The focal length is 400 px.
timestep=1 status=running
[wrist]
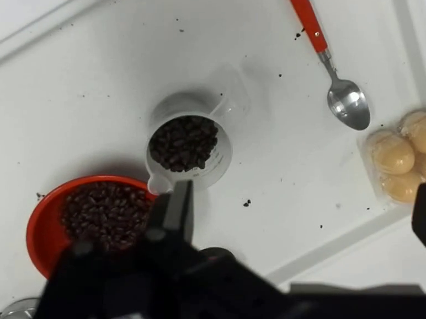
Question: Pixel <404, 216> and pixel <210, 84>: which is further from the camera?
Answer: Pixel <404, 216>.

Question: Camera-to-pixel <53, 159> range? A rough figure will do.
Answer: 45 centimetres.

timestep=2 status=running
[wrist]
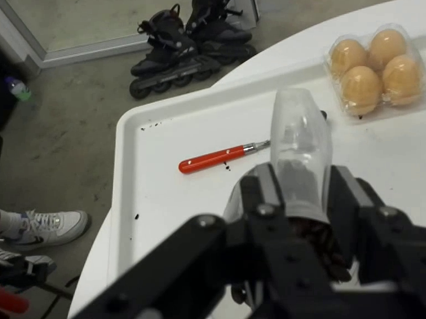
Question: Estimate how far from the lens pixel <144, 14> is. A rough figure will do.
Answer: 204 centimetres.

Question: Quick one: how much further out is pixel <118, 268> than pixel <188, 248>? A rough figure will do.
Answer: 34 centimetres.

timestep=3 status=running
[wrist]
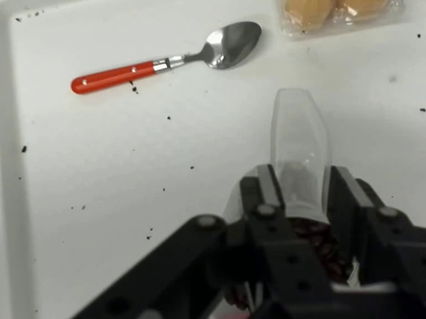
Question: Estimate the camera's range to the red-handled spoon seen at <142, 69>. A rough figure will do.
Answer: 39 centimetres.

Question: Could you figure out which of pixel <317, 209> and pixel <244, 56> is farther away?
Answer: Pixel <244, 56>.

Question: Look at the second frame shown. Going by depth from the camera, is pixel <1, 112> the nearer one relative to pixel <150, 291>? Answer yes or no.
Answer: No.

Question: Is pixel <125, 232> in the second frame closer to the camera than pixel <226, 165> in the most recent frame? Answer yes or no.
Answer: No.

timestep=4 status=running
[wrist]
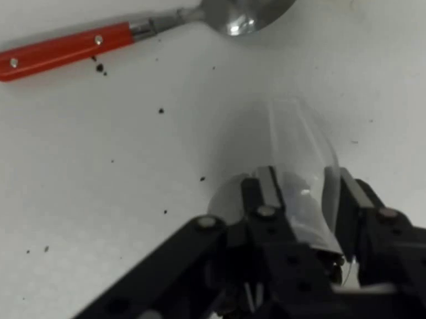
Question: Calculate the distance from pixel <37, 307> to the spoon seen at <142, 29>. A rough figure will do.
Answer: 20 centimetres.

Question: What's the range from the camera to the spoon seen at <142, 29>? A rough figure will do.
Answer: 25 centimetres.

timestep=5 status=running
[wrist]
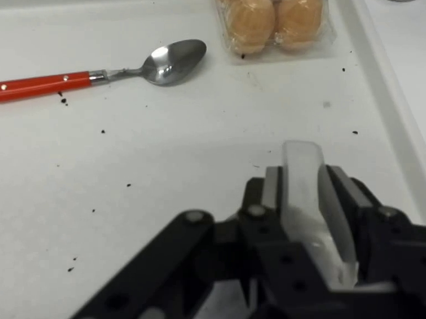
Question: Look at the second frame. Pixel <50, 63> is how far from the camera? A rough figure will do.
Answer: 214 centimetres.

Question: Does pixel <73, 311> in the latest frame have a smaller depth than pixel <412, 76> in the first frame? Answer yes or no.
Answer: Yes.

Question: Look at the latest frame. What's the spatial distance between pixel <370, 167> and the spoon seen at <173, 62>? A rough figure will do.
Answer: 20 centimetres.

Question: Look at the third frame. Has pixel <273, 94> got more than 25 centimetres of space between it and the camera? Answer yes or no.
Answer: Yes.

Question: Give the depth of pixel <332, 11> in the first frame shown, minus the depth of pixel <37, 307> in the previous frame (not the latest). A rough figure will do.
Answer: 15 centimetres.

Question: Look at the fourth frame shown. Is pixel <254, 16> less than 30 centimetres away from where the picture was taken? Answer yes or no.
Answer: Yes.

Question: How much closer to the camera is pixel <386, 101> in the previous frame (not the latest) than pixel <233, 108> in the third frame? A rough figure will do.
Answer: 10 centimetres.

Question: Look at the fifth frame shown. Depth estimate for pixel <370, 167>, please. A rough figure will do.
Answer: 36 centimetres.

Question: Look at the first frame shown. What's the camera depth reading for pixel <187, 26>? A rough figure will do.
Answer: 41 centimetres.

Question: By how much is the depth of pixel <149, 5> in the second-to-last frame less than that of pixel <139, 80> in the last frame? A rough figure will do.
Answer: 12 centimetres.

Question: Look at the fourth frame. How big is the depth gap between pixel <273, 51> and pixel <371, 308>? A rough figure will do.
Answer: 18 centimetres.

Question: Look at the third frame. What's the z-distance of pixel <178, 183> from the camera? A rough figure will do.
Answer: 38 centimetres.

